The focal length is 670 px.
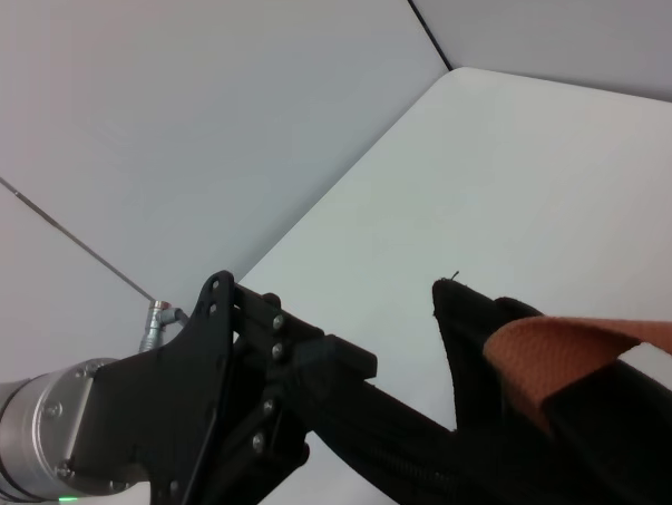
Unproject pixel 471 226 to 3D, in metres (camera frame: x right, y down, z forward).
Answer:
(0.115, -0.022, 0.571)

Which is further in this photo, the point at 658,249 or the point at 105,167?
the point at 105,167

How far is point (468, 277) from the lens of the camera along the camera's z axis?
1.749 feet

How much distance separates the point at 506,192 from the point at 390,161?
0.172 m

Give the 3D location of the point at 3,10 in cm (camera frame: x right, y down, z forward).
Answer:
(-27.5, -20.0, 56.5)

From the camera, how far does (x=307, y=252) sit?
2.260 feet

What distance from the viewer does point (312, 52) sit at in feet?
2.357

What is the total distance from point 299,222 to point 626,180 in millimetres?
348

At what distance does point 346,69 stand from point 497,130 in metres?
0.197

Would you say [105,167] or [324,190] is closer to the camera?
[105,167]

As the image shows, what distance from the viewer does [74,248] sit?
0.664 metres

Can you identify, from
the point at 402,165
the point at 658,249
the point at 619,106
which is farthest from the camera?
the point at 402,165

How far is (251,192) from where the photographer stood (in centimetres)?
73.8

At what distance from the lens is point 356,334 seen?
56.2 centimetres

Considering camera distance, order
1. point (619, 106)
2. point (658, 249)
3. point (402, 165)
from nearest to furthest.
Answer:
point (658, 249) < point (619, 106) < point (402, 165)

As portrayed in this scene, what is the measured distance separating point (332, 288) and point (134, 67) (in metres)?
0.276

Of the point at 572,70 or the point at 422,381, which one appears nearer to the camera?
the point at 422,381

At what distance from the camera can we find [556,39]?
61.5cm

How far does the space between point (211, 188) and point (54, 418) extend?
0.466 metres

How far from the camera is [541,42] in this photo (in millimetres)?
636

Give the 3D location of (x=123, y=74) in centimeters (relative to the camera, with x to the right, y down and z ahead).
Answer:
(-19.7, -16.5, 63.0)

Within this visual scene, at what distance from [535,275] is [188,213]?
1.228 ft

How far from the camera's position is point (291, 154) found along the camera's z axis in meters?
0.747
